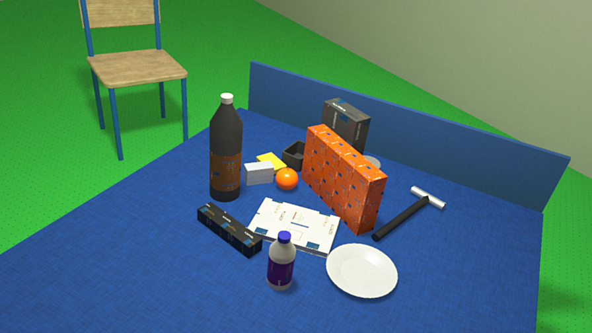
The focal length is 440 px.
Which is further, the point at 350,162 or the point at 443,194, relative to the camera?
the point at 443,194

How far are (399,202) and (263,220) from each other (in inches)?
17.14

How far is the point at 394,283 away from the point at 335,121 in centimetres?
53.5

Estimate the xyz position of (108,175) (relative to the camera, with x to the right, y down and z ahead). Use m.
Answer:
(-0.989, 0.047, 2.303)

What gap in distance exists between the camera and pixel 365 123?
1.311m

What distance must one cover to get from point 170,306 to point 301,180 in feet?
1.910

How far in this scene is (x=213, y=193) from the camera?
4.063 ft

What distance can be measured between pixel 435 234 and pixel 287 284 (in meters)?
0.478

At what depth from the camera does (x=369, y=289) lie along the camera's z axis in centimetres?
103.0

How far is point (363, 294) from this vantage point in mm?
1003

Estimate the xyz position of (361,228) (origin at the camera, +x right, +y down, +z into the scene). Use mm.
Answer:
(175, 168, 1178)

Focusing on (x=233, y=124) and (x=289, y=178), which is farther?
(x=289, y=178)

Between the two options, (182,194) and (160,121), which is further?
(160,121)

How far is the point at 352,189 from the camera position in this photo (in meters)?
1.156

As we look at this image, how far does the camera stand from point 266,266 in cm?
106.1

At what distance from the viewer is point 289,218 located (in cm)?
119.1

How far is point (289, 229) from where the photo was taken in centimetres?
115.3

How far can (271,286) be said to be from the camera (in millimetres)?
1004

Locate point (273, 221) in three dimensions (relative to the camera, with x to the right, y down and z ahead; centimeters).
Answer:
(-6.1, 14.6, 117.5)

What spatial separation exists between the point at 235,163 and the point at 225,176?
0.047 metres

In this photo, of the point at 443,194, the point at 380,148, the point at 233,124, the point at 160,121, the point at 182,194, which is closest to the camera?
the point at 233,124

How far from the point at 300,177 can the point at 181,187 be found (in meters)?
0.366

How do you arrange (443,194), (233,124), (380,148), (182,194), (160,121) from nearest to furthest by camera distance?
(233,124) → (182,194) → (443,194) → (380,148) → (160,121)
